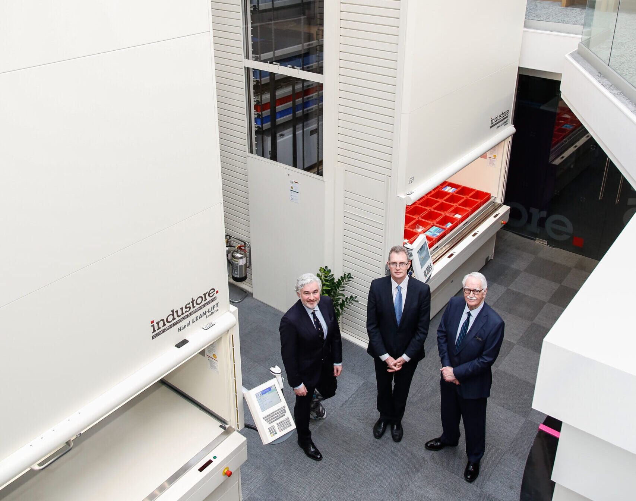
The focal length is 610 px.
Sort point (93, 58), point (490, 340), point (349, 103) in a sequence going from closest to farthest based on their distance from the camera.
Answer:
point (93, 58) < point (490, 340) < point (349, 103)

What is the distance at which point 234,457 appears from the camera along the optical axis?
358cm

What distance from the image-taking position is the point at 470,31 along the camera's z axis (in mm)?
5156

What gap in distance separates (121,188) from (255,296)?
13.6 feet

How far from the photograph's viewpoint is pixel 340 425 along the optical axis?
496 cm

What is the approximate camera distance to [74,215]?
7.73ft

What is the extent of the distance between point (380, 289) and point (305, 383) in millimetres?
862

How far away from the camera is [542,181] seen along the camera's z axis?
295 inches

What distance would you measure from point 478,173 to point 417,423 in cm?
317

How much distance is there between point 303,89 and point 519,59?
244cm

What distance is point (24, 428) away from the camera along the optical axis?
2.43 meters

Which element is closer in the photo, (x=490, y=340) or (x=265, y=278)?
(x=490, y=340)

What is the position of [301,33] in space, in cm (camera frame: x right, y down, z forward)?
(-13, -181, 512)

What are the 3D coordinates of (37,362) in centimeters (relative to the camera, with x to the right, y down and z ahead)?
(-109, 44, 238)

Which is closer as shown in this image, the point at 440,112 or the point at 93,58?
the point at 93,58

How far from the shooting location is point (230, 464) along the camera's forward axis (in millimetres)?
3572

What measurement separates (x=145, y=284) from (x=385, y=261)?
2.99 metres

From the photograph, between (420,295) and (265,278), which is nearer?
(420,295)

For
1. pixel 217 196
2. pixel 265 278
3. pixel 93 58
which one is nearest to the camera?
pixel 93 58

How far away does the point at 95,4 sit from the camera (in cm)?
220

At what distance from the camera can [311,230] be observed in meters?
5.69

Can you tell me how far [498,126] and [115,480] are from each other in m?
4.96

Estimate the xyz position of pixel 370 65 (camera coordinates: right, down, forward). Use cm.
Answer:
(41, -144, 476)
